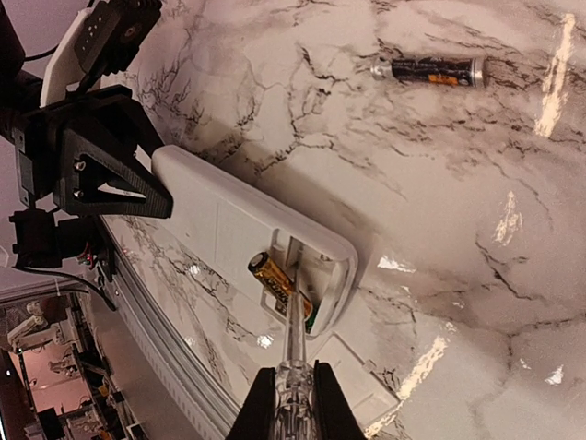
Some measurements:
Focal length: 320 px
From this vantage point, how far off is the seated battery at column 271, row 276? 13.3 centimeters
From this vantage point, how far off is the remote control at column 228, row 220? 14.7 centimeters
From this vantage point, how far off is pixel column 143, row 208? 17.6 centimeters
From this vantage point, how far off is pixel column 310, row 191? 14.5 centimeters
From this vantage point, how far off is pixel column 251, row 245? 14.3 centimeters
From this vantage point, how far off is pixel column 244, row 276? 15.5 centimeters
